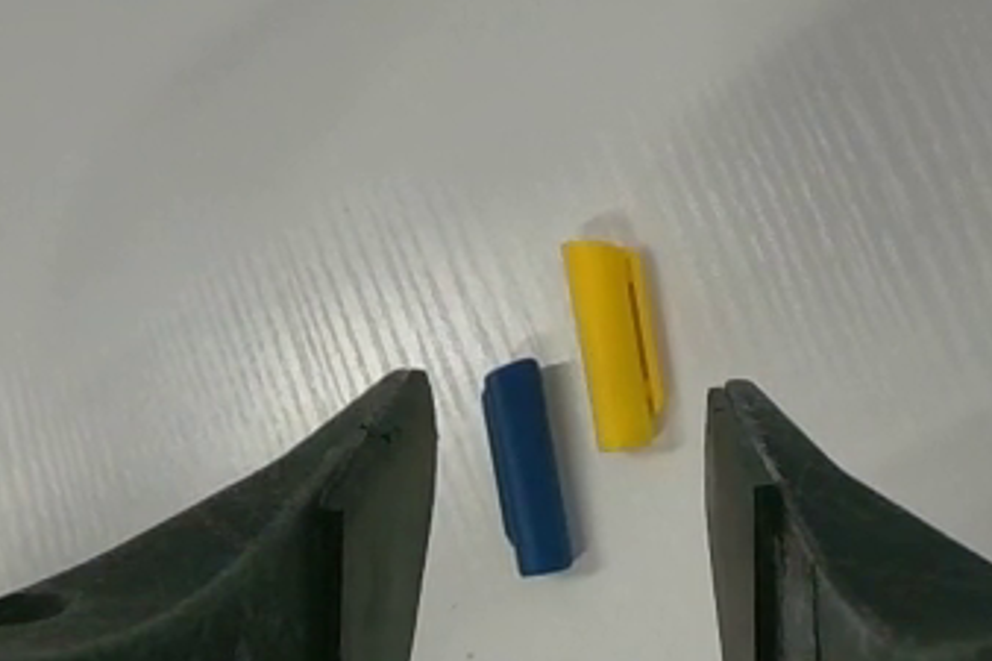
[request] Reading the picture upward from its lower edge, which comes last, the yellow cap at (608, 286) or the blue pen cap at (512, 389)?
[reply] The yellow cap.
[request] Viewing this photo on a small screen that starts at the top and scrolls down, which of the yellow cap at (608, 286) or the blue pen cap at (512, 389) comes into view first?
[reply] The yellow cap.
